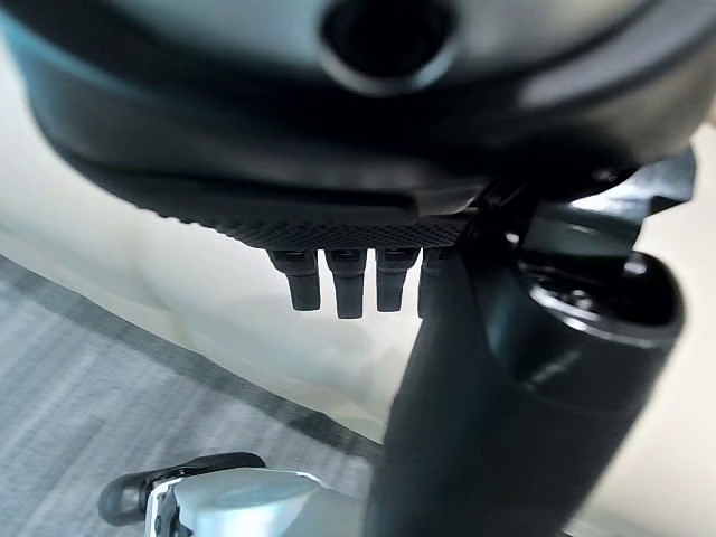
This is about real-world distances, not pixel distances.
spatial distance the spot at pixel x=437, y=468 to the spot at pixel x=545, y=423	31 millimetres
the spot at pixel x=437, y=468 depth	85 millimetres
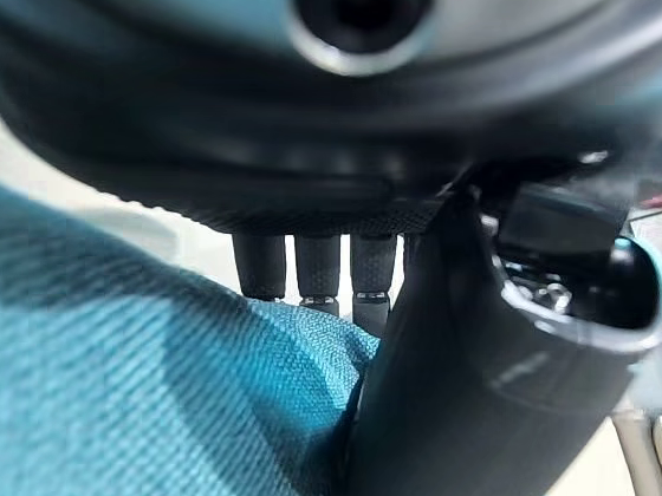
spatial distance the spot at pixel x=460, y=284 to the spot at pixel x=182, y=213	58 millimetres
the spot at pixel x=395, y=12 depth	43 millimetres
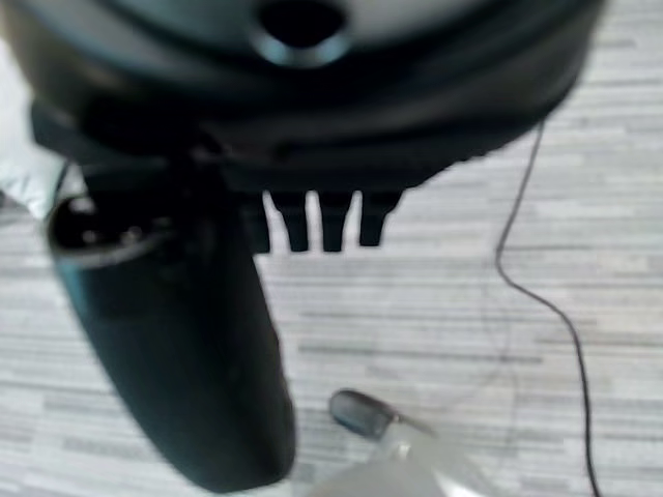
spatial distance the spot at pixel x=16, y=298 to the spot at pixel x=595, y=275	1396 millimetres
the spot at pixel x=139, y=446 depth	655 millimetres
